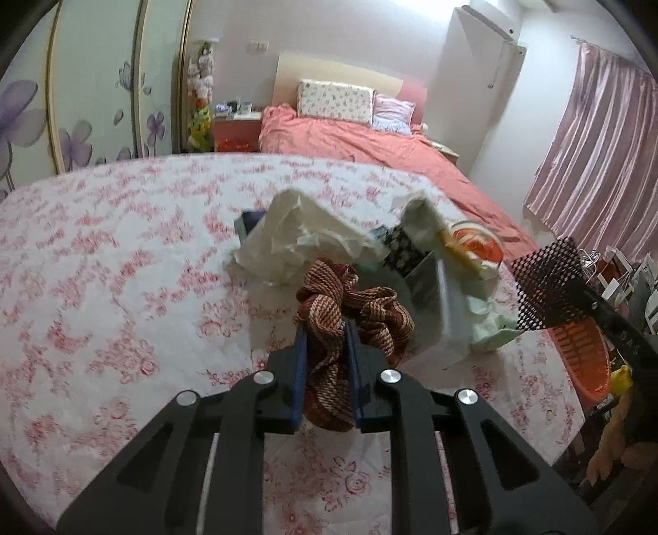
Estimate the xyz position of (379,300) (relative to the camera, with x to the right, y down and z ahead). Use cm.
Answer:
(2.7, 1.6, 13.0)

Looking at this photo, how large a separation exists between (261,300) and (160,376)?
10.3cm

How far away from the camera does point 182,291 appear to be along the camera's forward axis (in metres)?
0.19

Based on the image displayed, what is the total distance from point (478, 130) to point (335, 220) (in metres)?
3.24

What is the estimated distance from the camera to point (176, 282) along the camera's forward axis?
0.641 ft

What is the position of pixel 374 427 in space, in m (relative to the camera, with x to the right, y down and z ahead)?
(0.014, 0.047, 0.063)

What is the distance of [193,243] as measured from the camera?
9.17 inches

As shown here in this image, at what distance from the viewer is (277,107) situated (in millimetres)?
1782

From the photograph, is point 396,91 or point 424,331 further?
point 396,91

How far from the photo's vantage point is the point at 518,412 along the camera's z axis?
0.531 ft

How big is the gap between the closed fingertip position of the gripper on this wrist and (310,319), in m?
0.02

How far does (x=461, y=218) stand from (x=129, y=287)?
49.4cm

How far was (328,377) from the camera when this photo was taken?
0.10 metres

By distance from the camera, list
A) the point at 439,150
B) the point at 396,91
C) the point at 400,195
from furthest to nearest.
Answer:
the point at 439,150 > the point at 396,91 > the point at 400,195

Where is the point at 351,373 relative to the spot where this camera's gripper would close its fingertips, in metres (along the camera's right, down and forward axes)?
(0.009, 0.002, -0.047)

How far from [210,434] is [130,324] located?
15.7 cm

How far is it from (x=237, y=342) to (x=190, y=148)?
2282 millimetres

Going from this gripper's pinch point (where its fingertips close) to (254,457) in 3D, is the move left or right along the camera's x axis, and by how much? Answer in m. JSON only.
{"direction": "left", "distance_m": 0.017}

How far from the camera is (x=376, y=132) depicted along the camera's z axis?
5.922ft

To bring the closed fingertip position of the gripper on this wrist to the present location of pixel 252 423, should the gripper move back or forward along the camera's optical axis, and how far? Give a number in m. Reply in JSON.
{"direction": "back", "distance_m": 0.076}

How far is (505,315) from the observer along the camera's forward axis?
9.96 inches

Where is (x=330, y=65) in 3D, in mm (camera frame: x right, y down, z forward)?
(20, -1727, 1640)

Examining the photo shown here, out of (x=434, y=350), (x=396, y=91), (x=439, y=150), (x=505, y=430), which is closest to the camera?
(x=505, y=430)

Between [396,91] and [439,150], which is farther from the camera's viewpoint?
[439,150]

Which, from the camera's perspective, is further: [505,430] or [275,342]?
[275,342]

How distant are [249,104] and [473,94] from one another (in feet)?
7.81

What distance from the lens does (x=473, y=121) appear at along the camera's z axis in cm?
224.0
